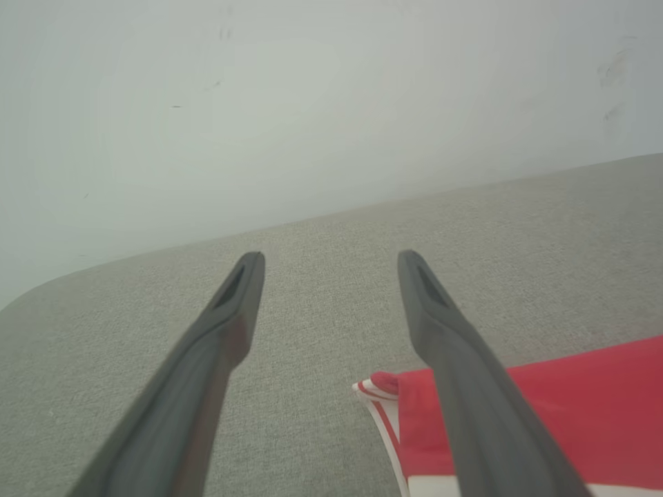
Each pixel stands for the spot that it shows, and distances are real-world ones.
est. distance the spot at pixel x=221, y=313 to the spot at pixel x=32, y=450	27 centimeters
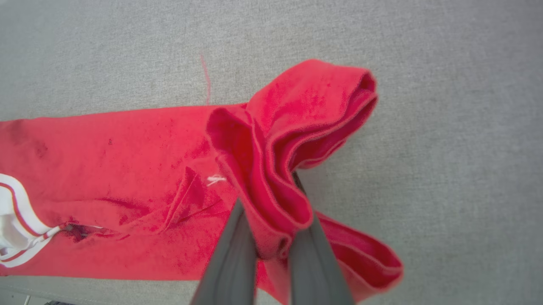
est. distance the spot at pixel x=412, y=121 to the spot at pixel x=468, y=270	11 centimeters
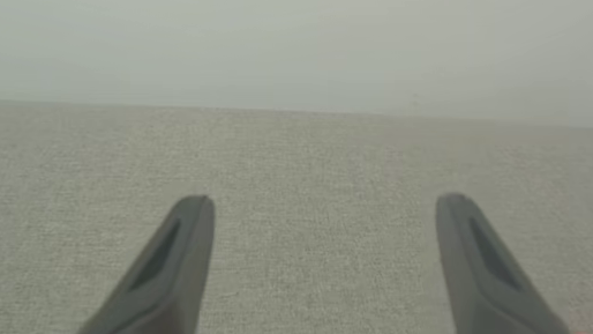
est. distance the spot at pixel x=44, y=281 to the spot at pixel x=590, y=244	30 centimeters
